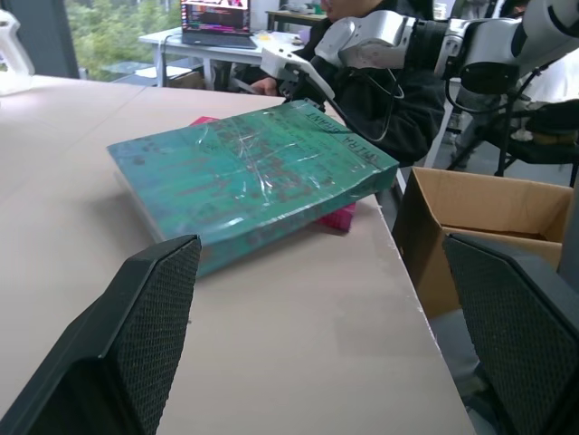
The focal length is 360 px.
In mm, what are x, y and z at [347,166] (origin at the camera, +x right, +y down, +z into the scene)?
(55, -51, 340)

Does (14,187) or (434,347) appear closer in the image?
(434,347)

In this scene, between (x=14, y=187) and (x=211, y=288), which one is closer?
(x=211, y=288)

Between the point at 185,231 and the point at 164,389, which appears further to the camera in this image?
the point at 185,231

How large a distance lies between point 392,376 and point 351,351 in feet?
0.092

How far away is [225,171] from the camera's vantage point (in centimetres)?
31.8

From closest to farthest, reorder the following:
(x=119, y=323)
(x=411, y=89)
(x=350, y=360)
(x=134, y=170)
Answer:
(x=119, y=323) → (x=350, y=360) → (x=134, y=170) → (x=411, y=89)

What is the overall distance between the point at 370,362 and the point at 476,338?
153 millimetres

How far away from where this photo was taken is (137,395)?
6.3 centimetres

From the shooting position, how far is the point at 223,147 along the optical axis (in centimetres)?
34.7

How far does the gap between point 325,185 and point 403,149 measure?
21.72 inches

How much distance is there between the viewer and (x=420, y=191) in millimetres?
1036

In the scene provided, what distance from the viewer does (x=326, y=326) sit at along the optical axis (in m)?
0.242

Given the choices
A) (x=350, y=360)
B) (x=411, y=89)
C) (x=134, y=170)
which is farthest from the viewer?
(x=411, y=89)

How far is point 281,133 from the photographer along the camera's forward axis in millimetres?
375

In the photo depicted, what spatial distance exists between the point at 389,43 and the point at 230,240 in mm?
282

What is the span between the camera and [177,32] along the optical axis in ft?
4.437

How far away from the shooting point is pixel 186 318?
0.288 ft

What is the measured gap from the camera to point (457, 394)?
0.215m

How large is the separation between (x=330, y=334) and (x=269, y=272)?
0.070 m

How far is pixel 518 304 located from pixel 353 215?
10.67 inches

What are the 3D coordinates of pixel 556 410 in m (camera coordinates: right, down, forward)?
(0.046, 0.033, 0.061)

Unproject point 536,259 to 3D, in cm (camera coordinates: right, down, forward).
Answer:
(5.1, 0.8, 7.3)
